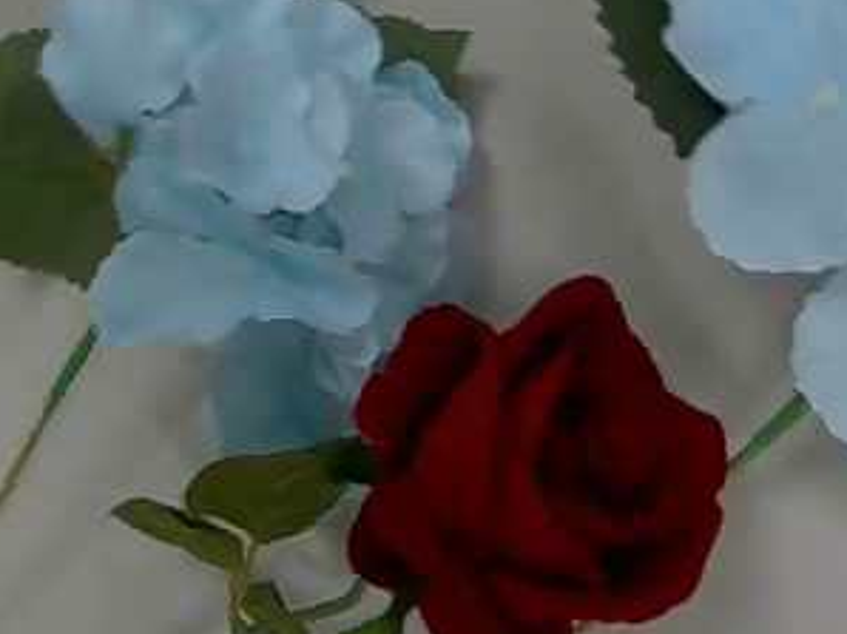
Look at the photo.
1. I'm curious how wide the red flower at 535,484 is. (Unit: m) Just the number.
0.083
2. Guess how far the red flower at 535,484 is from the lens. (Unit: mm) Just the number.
230
